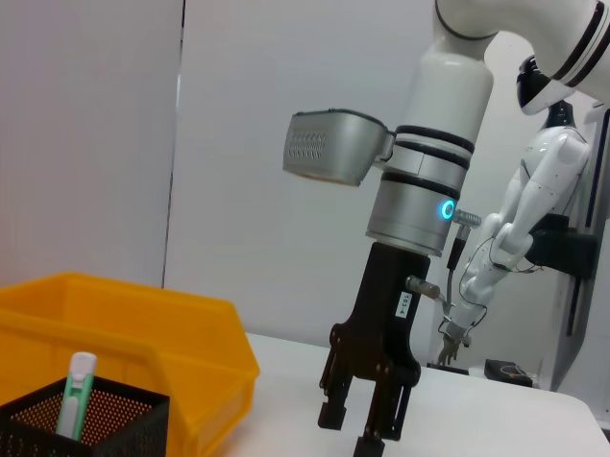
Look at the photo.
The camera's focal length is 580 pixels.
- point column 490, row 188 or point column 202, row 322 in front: Point column 202, row 322.
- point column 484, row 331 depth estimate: 242 cm.
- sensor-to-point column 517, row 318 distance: 238 cm.
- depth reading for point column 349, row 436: 57 cm.
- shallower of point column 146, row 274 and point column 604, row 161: Point column 146, row 274.
